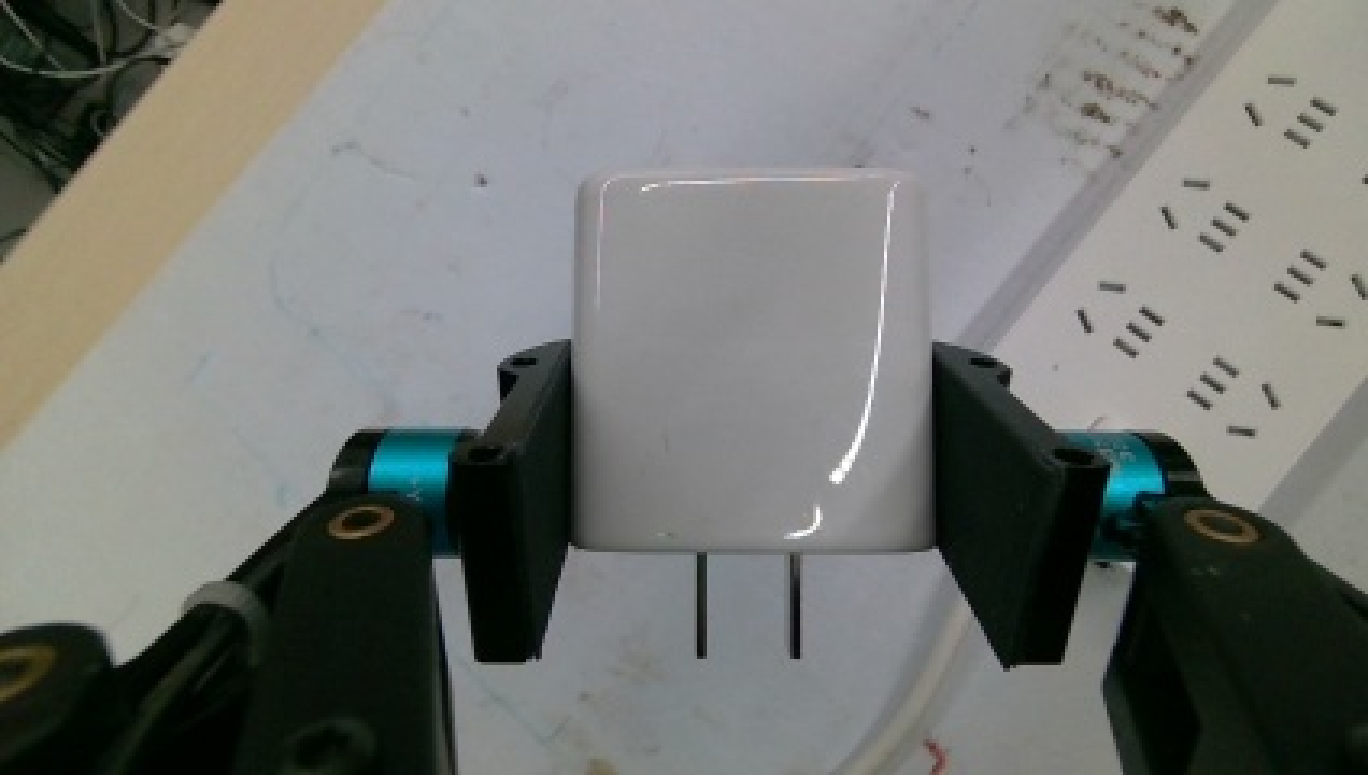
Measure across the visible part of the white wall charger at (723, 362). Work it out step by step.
Real size ≈ 5.0 cm
Edges: (576, 365), (931, 359)
Size in the image = √((931 - 576)² + (365 - 359)²) = 355 px
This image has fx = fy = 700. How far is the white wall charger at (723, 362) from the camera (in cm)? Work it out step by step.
Depth = focal length × real size / size in the image = 700 × 5.0 / 355 = 9.9 cm
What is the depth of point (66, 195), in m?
0.324
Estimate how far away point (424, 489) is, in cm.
8.0
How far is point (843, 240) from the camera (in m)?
0.097
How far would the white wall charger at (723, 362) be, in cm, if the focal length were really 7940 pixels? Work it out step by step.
Depth = focal length × real size / size in the image = 7940 × 5.0 / 355 = 111.8 cm
